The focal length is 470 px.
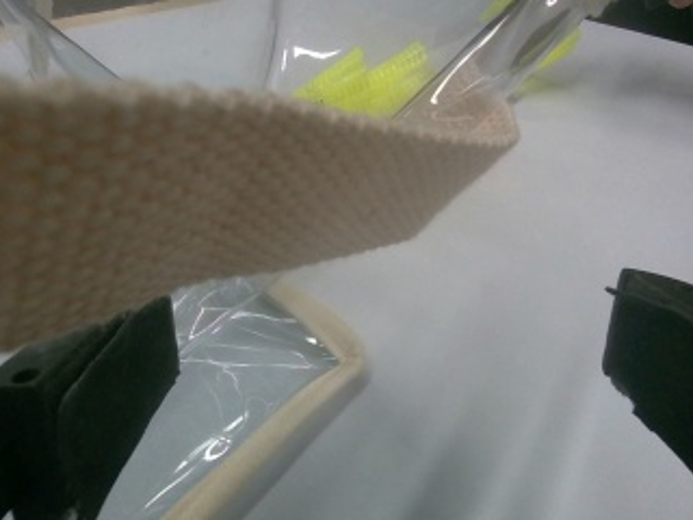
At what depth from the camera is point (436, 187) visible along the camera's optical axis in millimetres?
73

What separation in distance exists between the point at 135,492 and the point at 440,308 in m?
0.125

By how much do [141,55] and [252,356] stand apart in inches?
11.83

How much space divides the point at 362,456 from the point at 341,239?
10.2 cm

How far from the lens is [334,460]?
145mm

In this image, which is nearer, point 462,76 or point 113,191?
point 113,191

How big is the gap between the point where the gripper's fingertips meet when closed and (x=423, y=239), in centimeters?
11.6

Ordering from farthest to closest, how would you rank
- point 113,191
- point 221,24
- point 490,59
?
point 221,24 > point 490,59 > point 113,191

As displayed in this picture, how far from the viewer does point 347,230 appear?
0.066 meters

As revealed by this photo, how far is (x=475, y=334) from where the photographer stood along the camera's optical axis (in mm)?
186

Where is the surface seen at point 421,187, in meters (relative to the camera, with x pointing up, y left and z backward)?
(0.011, -0.011, -0.070)

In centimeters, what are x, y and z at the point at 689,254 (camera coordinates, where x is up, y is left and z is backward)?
(0.3, -17.3, -23.7)

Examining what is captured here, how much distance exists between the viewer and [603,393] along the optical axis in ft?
0.566

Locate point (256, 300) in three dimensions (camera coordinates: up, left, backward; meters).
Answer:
(-0.015, 0.034, -0.178)

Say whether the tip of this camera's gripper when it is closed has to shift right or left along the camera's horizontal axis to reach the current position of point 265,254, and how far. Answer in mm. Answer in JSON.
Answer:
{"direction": "left", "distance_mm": 19}

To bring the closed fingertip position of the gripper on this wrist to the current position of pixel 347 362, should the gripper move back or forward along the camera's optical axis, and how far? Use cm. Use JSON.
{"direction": "forward", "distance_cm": 4.8}

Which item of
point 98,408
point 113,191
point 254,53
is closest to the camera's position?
point 113,191

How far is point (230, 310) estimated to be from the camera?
0.565ft

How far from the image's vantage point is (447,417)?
0.521 ft

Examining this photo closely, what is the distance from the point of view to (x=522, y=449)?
6.03 inches

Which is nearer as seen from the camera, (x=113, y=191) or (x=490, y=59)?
(x=113, y=191)

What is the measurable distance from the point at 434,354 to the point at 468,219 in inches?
3.46

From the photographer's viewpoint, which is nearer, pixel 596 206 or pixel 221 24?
pixel 596 206

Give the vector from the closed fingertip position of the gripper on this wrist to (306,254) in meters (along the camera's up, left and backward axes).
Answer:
(0.008, 0.014, 0.047)

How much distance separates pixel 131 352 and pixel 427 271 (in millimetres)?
154

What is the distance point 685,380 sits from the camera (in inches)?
2.77
